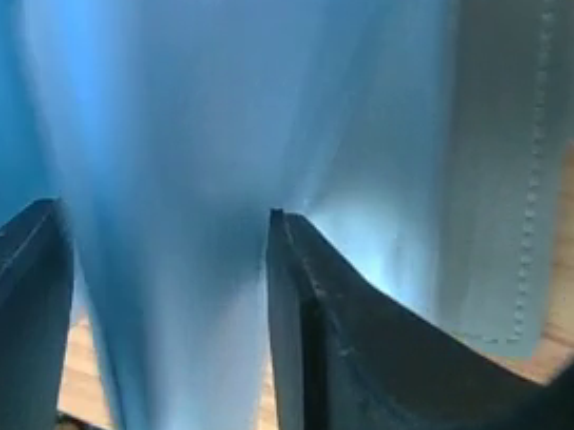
(1) What depth does the camera see the point at (1, 148) at?
Solution: 13.9 centimetres.
(2) What depth does the camera see the point at (140, 319) at?
Solution: 14.6 centimetres.
(3) What depth does the camera see the point at (235, 302) at?
Solution: 15.5 centimetres.
(4) What depth does the camera see the point at (431, 45) at?
Solution: 13.2 centimetres.
(5) What depth does the camera see the point at (317, 188) at?
Solution: 14.9 centimetres.
(6) What depth does the camera see the point at (359, 249) at?
Solution: 15.4 centimetres.
(7) Estimate how far from the lens the point at (361, 361) is.
Solution: 8.5 centimetres.
(8) Estimate the true distance between the point at (359, 249) and the point at (361, 361).
Solution: 6.9 centimetres.
